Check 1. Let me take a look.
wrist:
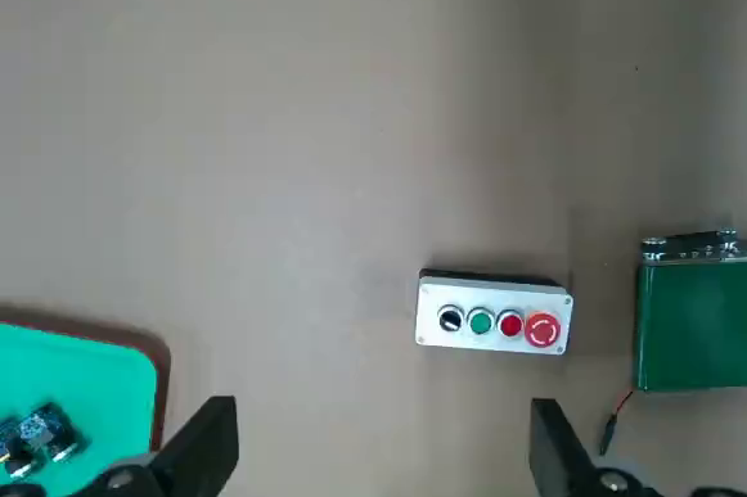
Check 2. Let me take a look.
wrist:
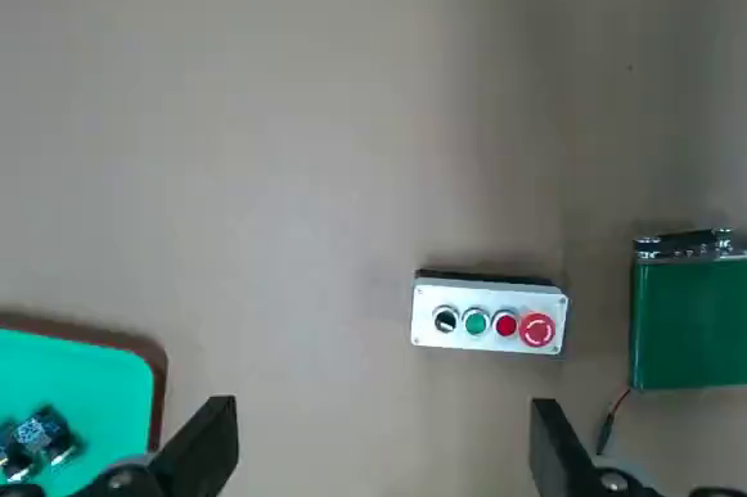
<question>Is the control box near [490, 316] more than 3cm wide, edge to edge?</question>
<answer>yes</answer>
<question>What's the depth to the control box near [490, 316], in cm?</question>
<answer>54.9cm</answer>
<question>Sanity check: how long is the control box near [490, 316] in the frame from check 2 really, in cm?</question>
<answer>17.1cm</answer>
